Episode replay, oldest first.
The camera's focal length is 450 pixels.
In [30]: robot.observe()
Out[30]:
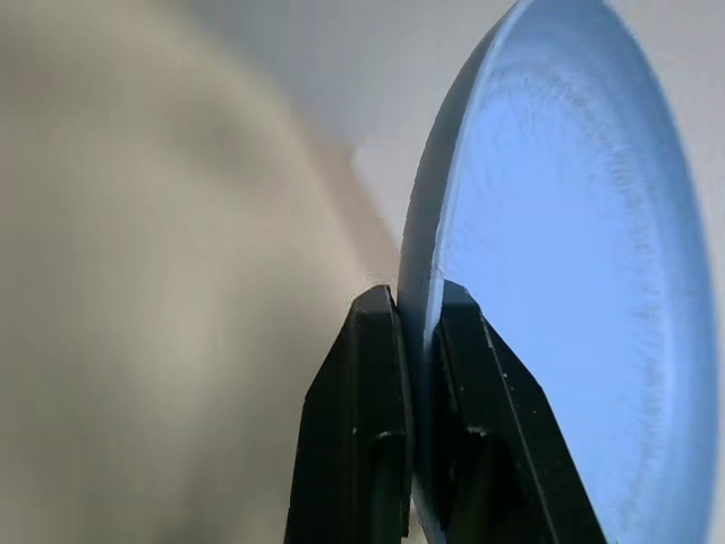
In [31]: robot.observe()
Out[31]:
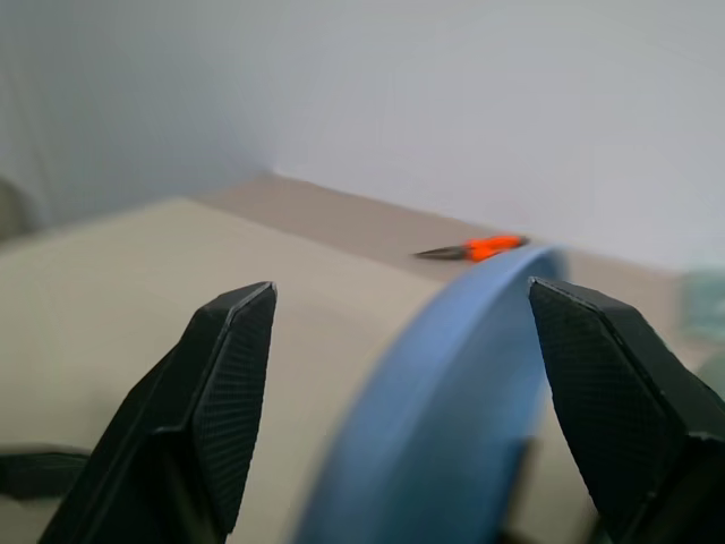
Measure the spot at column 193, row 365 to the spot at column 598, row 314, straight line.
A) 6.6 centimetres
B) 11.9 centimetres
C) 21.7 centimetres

A)

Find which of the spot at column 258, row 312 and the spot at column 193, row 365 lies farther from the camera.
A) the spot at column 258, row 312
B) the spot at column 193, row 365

A)

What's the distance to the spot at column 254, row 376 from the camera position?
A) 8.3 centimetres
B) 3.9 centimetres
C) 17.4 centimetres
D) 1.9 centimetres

A)

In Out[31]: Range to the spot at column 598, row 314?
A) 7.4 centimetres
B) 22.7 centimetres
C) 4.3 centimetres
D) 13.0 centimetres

A)

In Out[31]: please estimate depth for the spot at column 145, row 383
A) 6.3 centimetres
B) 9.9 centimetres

A)

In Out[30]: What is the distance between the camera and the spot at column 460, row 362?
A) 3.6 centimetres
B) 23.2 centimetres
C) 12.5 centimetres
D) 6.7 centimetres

D)

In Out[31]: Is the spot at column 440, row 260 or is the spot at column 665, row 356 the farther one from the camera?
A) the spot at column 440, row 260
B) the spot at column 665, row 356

A)

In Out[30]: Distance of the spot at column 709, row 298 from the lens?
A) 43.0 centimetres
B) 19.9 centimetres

B)

